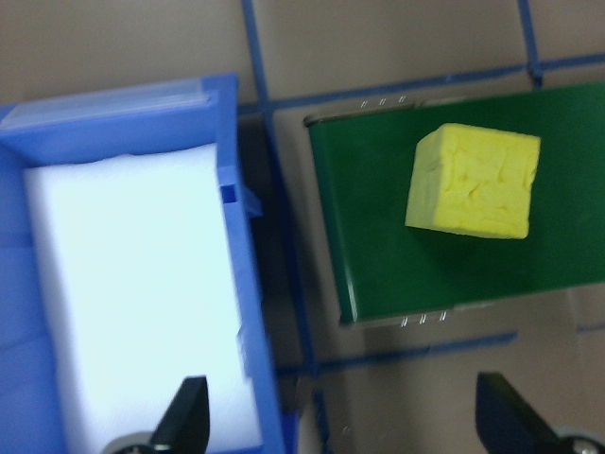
**So how much further back is pixel [369, 41] than the yellow block at [473, 181], then?**
Approximately 11.9 centimeters.

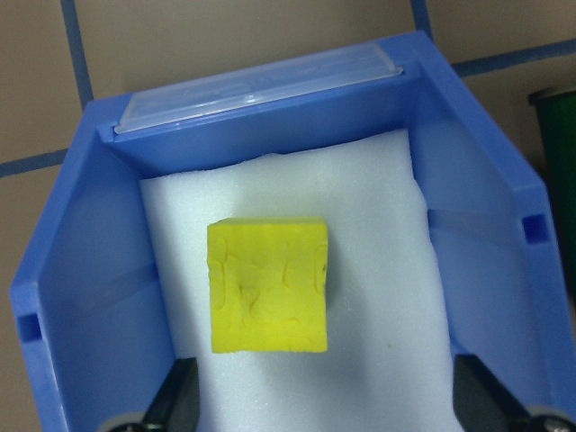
**So how much further back is pixel [148, 193] than the yellow block at [266, 285], then?**
Approximately 5.5 centimeters.

